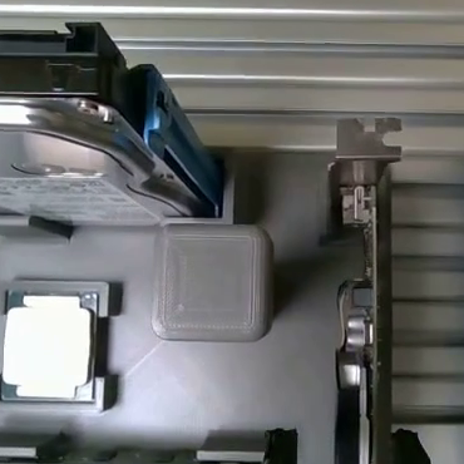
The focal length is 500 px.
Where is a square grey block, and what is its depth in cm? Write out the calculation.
Pixel: (210, 281)
Opposite edges: (156, 283), (272, 283)
Apparent span = 272 - 156 = 116 px
Actual span ≈ 2.8 cm
Distance from the camera = focal length · actual span / apparent span = 500 · 2.8 / 116 = 12.1 cm
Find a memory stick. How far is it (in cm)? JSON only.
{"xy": [116, 454], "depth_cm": 24.4}
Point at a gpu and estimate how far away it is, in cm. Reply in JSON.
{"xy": [361, 319], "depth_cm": 18.5}
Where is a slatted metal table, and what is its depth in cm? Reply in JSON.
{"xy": [281, 28], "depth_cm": 28.0}
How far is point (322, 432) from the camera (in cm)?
25.2
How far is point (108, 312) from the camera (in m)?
0.250
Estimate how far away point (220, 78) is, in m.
0.277
